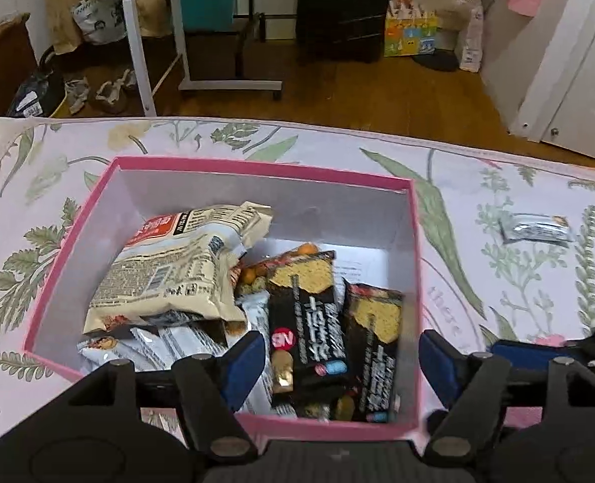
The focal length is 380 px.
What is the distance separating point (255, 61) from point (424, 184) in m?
1.27

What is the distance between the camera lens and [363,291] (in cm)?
28.7

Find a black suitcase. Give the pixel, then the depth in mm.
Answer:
(345, 0), 1240 mm

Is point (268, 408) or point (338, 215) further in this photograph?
point (338, 215)

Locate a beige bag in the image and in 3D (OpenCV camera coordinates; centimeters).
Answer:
[172,271], at (-9.8, 2.3, 28.3)

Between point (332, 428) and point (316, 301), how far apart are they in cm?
10.3

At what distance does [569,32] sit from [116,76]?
5.651 ft

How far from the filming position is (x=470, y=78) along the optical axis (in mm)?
1486

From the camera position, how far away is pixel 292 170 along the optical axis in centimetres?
32.3

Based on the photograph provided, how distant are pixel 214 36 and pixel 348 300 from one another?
4.644ft

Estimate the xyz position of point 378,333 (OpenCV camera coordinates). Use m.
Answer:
(0.060, 0.070, 0.274)

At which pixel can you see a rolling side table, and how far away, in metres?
[179, 23], 1.065 metres

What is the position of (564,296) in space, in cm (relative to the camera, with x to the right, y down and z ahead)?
(31.1, 6.4, 35.6)

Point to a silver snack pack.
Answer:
[534,229]

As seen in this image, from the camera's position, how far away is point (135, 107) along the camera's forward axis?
4.136ft

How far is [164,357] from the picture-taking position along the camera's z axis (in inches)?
11.10

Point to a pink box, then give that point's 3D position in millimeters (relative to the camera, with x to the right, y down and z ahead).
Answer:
(413, 252), at (88, 8, 277)

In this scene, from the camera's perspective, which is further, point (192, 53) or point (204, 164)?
point (192, 53)

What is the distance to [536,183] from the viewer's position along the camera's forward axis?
462 millimetres

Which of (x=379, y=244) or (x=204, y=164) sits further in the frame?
(x=379, y=244)

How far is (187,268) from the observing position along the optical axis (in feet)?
0.90

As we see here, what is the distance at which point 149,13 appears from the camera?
3.878 feet
